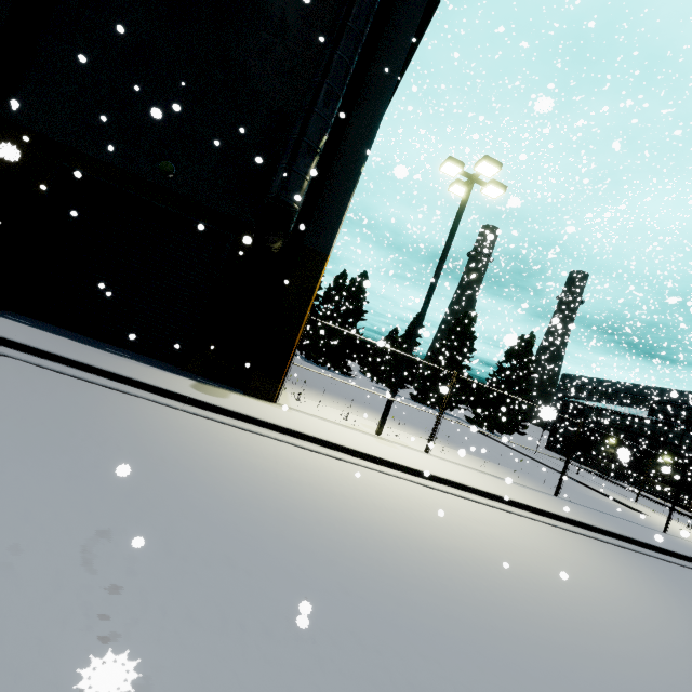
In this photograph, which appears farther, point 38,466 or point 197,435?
point 197,435

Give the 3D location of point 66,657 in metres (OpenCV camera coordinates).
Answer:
(-1.77, 1.98, 2.20)

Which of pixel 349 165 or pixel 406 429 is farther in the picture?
pixel 406 429

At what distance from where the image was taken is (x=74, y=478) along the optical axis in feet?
13.1

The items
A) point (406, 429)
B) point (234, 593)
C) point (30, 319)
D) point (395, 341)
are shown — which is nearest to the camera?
point (234, 593)

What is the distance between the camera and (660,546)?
11.2m

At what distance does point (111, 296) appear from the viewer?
10.5 metres

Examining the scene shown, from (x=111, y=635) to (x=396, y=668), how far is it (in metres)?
2.33

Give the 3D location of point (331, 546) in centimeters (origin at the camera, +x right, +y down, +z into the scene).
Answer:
(-19, 267, 460)

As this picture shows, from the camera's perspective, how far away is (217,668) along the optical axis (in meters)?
2.47

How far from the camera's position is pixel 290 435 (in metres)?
8.62

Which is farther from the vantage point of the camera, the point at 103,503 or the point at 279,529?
the point at 279,529

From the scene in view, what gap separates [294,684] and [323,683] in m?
0.25

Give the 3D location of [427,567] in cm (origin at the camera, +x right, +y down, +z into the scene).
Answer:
(118, 319, 498)

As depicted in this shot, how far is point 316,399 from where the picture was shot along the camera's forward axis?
15.9 meters

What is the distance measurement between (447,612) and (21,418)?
619 centimetres

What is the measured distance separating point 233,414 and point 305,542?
455 centimetres

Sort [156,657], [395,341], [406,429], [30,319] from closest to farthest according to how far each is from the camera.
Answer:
[156,657] < [30,319] < [406,429] < [395,341]

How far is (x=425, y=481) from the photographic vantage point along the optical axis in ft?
30.0

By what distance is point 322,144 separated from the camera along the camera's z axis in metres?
9.45

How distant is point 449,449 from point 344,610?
40.9 feet

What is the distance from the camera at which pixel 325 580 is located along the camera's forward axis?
3887 millimetres

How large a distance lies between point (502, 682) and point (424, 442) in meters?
11.0
